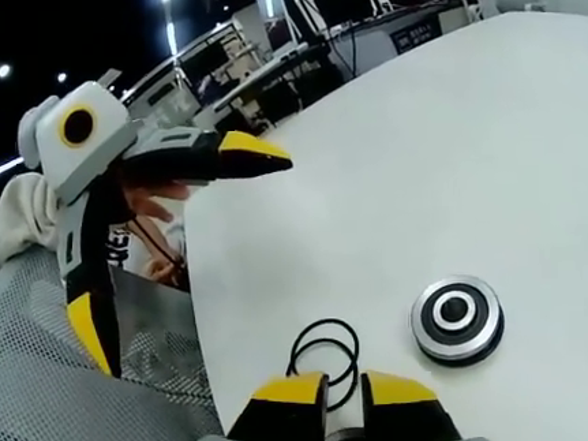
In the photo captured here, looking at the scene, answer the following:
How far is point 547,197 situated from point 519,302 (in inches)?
3.24

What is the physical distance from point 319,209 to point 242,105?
348.2cm

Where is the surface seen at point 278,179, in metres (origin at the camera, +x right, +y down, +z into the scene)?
(-0.019, -0.051, 0.363)

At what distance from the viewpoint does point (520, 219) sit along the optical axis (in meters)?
0.137

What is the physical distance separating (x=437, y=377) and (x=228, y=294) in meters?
0.185

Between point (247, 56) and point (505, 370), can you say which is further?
point (247, 56)

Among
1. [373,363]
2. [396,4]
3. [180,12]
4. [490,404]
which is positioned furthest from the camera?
[180,12]

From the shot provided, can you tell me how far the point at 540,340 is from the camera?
3.39 inches

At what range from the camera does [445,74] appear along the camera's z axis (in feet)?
1.193

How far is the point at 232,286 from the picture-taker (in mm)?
251

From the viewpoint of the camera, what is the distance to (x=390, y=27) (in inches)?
61.55

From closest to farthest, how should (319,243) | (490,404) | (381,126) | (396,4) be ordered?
1. (490,404)
2. (319,243)
3. (381,126)
4. (396,4)

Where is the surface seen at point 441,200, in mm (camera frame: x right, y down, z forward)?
(104, -16, 188)

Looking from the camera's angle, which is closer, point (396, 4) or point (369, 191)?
point (369, 191)

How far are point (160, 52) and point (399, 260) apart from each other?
5286 millimetres

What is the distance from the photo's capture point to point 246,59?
3573 millimetres

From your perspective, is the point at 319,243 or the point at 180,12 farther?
the point at 180,12

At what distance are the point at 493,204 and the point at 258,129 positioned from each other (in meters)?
3.594

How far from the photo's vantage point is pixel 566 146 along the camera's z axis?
0.479 feet

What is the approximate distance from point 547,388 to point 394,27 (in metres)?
2.112

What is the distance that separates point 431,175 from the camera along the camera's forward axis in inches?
8.36

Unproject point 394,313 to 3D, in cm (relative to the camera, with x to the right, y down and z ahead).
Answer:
(5.5, 5.1, 14.6)

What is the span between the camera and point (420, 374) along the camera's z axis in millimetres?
113
